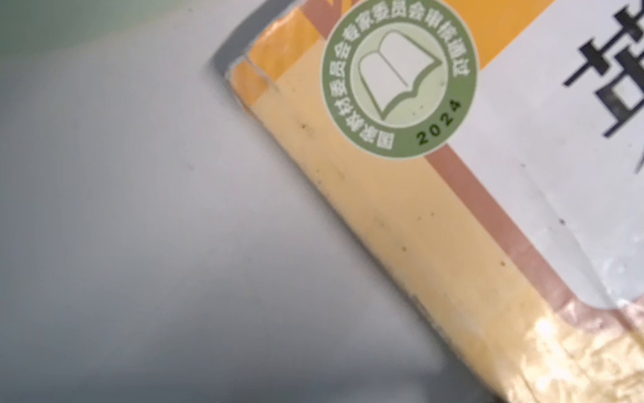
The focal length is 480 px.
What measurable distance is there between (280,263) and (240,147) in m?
0.024

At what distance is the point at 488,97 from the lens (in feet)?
0.294

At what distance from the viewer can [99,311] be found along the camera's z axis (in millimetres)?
107

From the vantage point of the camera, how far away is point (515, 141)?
9.0 cm

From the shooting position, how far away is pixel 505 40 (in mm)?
88

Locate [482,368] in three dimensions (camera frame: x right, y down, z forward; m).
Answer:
(0.032, 0.031, 0.098)

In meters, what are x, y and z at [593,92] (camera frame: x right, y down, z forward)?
(0.053, -0.020, 0.087)

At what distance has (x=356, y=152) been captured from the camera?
94 millimetres

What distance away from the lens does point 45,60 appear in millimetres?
101

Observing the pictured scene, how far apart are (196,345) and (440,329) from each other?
50mm

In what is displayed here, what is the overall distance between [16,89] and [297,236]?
0.214ft

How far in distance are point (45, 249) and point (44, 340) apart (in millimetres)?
18

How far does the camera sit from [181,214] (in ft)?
0.337

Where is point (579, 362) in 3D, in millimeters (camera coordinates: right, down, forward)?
(52, 30, 96)

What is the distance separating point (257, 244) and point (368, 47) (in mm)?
44

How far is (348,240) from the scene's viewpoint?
10.0cm

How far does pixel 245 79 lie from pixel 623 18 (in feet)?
0.248

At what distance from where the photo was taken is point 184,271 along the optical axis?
104 mm
